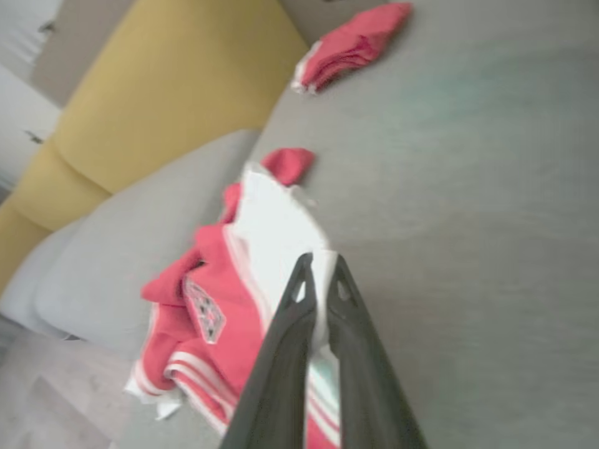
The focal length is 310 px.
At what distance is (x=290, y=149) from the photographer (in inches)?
13.97

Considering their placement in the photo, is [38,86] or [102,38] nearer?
[102,38]

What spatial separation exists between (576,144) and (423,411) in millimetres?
212

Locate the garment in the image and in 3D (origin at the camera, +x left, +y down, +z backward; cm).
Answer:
(201,312), at (7.9, 7.1, -24.9)

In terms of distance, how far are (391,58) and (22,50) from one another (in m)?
1.910

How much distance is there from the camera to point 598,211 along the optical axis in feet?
0.559

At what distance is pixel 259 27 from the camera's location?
30.11 inches

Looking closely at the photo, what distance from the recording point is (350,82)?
44.2 cm

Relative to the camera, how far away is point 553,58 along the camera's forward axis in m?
0.259

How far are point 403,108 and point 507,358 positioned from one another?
263 millimetres

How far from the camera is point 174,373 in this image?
24.8cm

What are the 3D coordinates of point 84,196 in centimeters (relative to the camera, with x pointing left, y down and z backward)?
(106.7, -13.7, -157.0)

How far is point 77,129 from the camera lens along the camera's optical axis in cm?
117.0

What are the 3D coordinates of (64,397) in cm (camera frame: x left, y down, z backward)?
(104.9, 77.3, -134.7)

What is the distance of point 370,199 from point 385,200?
0.016 m

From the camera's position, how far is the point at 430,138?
0.276 meters

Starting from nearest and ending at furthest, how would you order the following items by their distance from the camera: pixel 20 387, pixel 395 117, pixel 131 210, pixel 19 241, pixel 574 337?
pixel 574 337, pixel 395 117, pixel 131 210, pixel 20 387, pixel 19 241
